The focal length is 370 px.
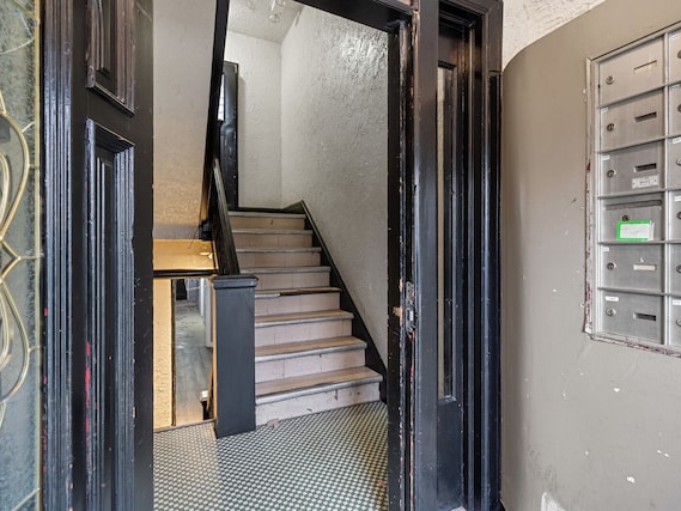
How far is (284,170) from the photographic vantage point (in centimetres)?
435

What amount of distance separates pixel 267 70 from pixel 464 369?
13.7ft

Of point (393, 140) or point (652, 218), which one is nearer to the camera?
point (652, 218)

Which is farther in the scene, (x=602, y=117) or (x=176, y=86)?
(x=176, y=86)

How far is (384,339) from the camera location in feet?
7.53

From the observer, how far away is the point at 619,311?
894mm

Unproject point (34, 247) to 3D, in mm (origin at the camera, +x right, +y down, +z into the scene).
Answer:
(-408, -11, 490)

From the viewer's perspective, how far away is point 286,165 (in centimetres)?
427

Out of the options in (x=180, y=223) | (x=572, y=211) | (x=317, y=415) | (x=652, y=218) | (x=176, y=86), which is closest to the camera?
(x=652, y=218)

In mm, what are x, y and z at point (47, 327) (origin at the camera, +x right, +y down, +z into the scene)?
(-396, 97, 496)

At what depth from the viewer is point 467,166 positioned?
1279mm

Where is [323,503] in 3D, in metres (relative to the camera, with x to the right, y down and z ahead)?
(-0.06, 0.95, 1.40)

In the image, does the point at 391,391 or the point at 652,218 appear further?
the point at 391,391

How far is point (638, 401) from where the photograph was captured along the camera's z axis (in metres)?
0.85

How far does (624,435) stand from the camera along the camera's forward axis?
872 millimetres

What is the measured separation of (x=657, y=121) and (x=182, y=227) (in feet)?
11.4

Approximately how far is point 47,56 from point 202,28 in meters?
2.26

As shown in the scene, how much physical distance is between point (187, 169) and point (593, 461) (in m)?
3.23

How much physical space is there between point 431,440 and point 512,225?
0.71 meters

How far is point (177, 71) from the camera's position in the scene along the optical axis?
2.53 meters

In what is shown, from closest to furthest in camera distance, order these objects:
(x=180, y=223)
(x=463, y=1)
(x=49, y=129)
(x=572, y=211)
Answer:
(x=49, y=129) → (x=572, y=211) → (x=463, y=1) → (x=180, y=223)

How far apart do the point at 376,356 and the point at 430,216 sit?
59.3 inches

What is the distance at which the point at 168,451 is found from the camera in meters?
1.72
